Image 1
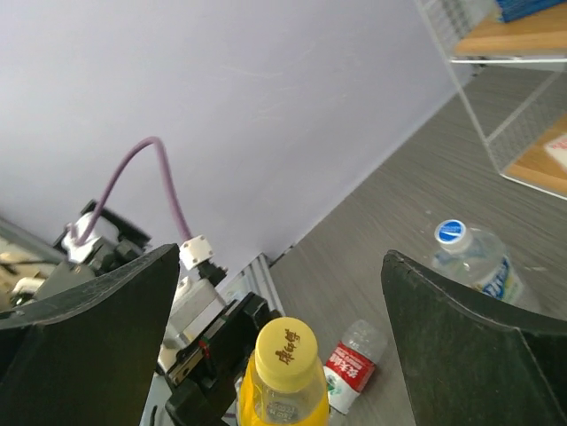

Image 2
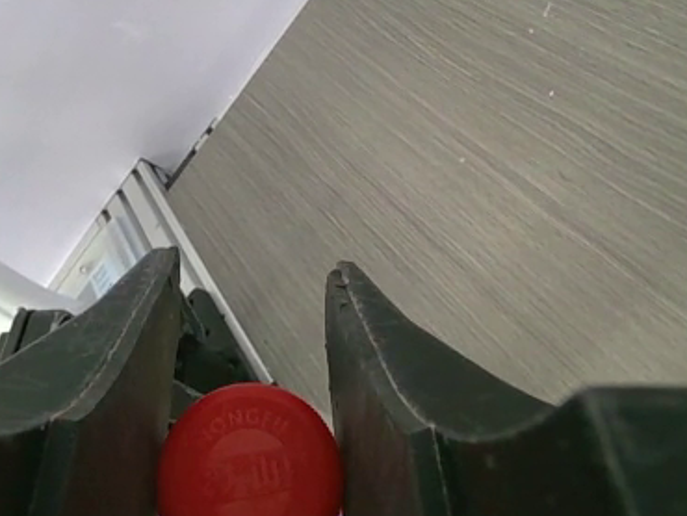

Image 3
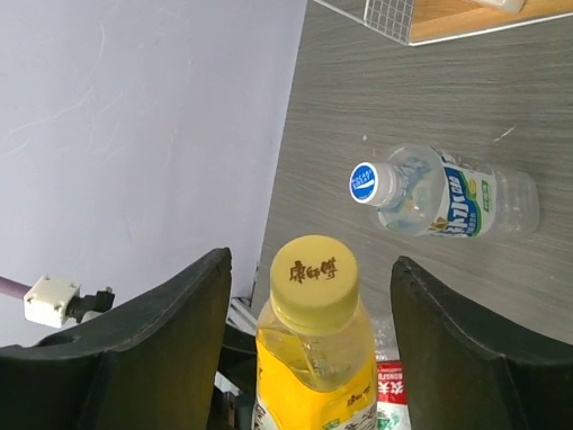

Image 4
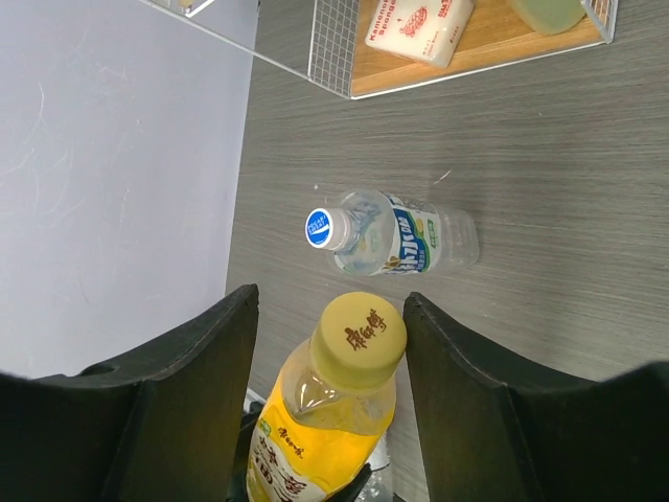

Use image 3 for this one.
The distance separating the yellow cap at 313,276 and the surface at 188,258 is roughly 71.3 centimeters.
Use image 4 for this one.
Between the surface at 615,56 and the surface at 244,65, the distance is 62.9 centimeters.
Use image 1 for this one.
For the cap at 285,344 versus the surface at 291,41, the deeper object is the surface at 291,41.
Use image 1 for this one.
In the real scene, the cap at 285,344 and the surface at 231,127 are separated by 66.9 centimeters, point to point.
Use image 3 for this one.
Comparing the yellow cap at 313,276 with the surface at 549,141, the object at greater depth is the surface at 549,141.
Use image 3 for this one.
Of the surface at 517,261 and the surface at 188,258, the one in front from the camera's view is the surface at 517,261.
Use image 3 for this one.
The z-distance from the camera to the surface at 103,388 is 6.4 centimeters.
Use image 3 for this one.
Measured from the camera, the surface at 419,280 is 11.3 centimeters away.
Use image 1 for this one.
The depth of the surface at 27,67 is 63.4 centimeters.
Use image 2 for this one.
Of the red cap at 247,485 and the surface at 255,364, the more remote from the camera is the surface at 255,364.
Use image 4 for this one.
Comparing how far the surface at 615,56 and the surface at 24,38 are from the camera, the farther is the surface at 24,38.
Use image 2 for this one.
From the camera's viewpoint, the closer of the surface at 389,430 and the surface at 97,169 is the surface at 389,430.
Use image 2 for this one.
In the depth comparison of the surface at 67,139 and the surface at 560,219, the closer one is the surface at 560,219.
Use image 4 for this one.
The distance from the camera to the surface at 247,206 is 72.8 centimeters.
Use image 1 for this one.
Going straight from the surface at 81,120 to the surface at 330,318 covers 62.8 centimeters.
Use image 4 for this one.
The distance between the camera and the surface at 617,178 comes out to 33.6 centimeters.
